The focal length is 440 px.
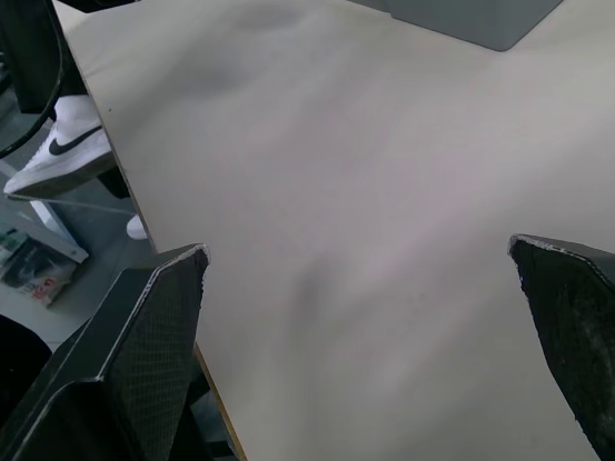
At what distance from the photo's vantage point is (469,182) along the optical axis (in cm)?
16.0

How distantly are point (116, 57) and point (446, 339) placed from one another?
1.214 ft

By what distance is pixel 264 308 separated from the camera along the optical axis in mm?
172

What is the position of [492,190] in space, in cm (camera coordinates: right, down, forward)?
(6.6, -1.4, 15.3)

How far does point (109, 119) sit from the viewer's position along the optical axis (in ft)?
1.067

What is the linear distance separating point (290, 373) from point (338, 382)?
1.9 cm

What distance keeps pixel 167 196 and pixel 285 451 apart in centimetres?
15.6

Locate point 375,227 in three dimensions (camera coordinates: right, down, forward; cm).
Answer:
(2.7, -0.1, 16.8)

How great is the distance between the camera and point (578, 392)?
7.5cm

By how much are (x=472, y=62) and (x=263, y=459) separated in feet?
0.605

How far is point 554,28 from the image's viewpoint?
18.4 centimetres

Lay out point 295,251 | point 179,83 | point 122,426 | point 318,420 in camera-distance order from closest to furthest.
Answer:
point 122,426 → point 318,420 → point 295,251 → point 179,83

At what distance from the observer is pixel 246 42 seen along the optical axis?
0.295 meters

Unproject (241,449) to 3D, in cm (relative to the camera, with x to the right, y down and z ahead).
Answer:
(-2.2, 7.5, 14.7)

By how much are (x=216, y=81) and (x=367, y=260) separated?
0.183m

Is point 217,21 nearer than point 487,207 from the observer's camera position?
No

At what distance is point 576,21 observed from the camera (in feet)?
0.590

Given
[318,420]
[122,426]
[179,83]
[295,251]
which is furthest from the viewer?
[179,83]

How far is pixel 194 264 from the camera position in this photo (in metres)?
0.098

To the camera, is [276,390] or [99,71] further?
[99,71]

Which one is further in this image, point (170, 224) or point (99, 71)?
point (99, 71)

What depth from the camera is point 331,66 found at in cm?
23.9

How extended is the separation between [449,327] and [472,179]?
0.192 ft
